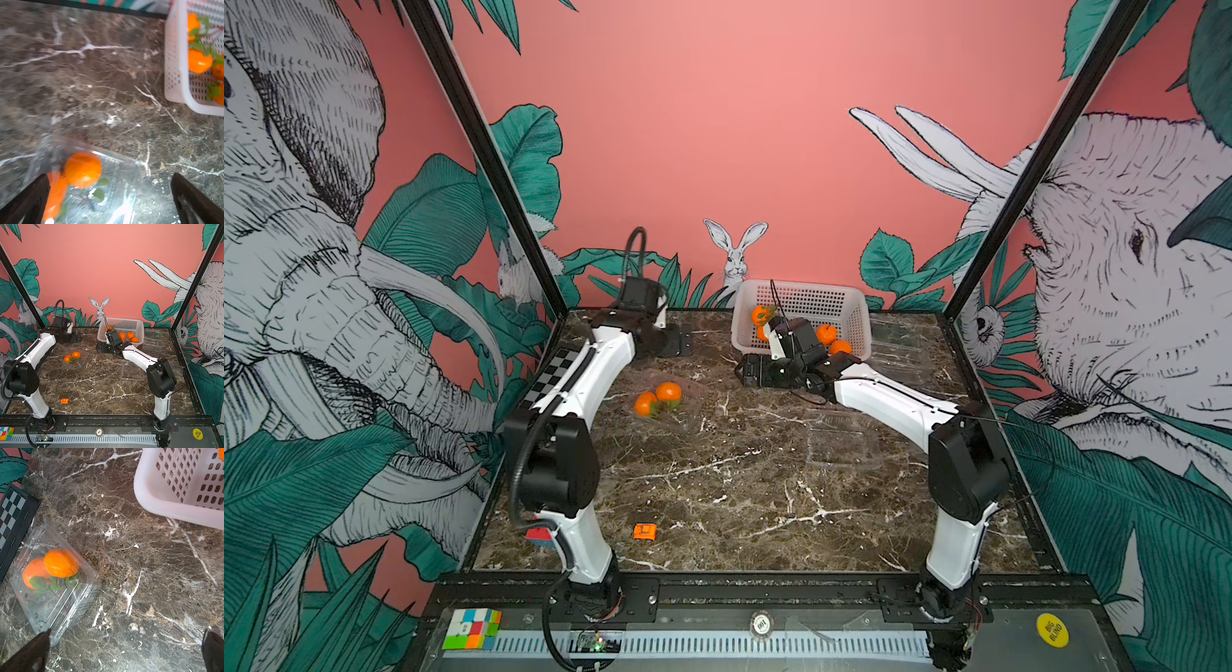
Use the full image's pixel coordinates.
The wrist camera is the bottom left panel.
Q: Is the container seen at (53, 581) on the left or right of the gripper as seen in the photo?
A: left
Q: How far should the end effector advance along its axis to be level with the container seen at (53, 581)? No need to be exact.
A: 20 centimeters
